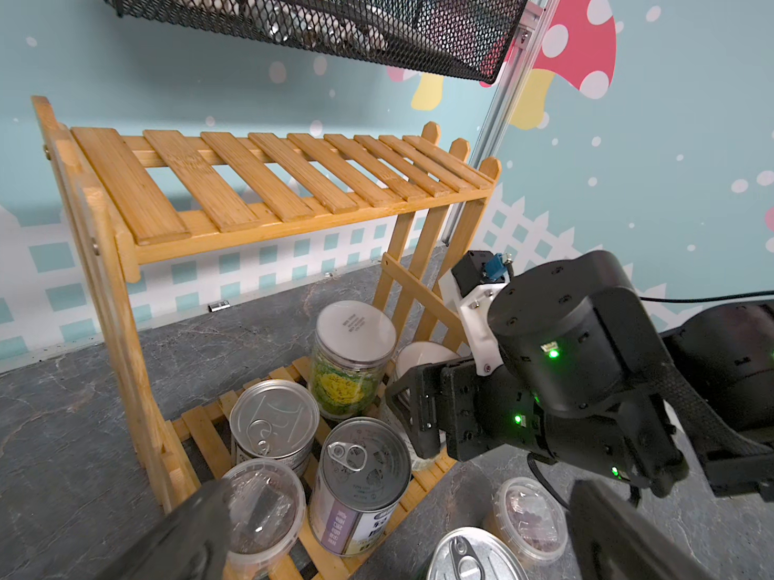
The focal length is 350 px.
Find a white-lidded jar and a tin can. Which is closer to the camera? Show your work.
White-lidded jar: at (525, 520), depth ≈ 33.2 cm
Tin can: at (364, 474), depth ≈ 27.7 cm
Compare the depths: 27.7 < 33.2
Closer: tin can
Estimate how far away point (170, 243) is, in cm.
14.2
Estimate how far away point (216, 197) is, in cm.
17.1
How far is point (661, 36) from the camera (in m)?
0.536
